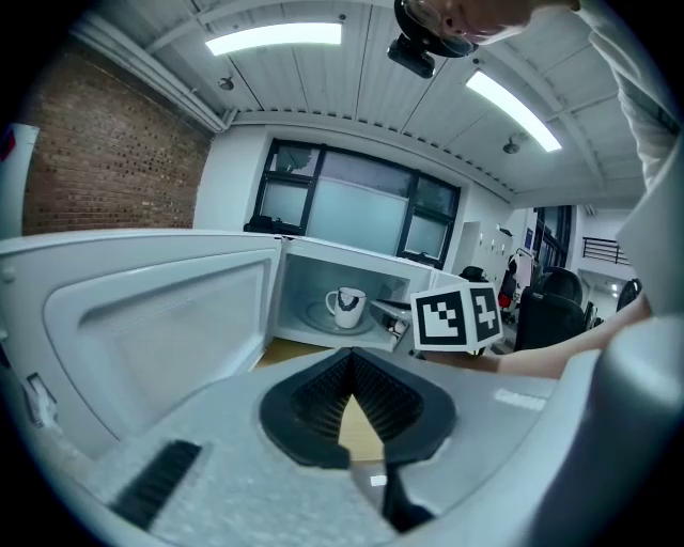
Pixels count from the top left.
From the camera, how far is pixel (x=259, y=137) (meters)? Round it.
1.98 m
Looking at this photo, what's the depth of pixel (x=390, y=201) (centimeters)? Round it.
254 cm
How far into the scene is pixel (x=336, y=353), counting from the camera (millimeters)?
98 mm
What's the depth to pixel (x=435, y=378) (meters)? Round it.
0.06 m
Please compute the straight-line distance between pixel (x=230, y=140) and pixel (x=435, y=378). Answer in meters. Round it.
3.60 m
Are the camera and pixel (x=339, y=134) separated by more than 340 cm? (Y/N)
N
